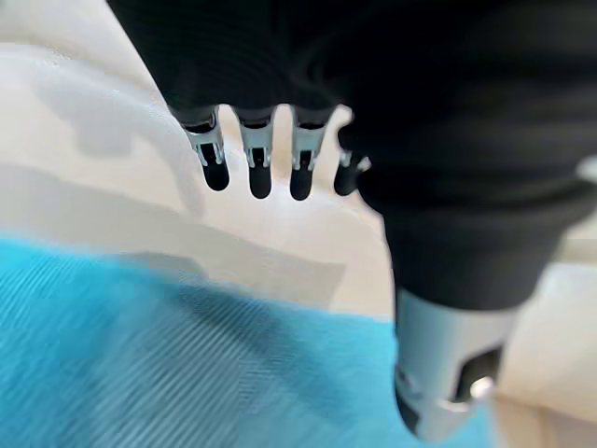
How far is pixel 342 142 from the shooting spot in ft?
0.224

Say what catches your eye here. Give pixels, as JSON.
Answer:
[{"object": "blue cloth", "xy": [140, 364]}]

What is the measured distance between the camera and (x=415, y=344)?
7.2 cm

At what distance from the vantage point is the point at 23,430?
89 millimetres

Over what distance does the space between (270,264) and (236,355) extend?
0.163 metres

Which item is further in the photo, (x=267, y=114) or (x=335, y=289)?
(x=335, y=289)

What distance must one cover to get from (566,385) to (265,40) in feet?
1.597

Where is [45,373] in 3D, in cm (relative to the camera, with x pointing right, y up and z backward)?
(-8.8, -4.5, -9.9)

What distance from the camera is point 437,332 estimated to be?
0.066 metres

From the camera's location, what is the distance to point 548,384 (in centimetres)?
35.8

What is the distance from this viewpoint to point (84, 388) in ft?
0.327

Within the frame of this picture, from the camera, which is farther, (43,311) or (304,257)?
(304,257)

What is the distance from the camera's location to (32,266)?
0.125 m

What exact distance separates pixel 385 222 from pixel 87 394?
0.113 m

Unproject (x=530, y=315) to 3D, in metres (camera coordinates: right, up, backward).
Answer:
(0.284, -0.094, -0.368)

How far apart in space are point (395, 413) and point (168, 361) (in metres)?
0.147

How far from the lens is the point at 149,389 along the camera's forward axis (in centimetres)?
10.7

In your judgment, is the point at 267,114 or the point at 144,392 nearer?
the point at 144,392
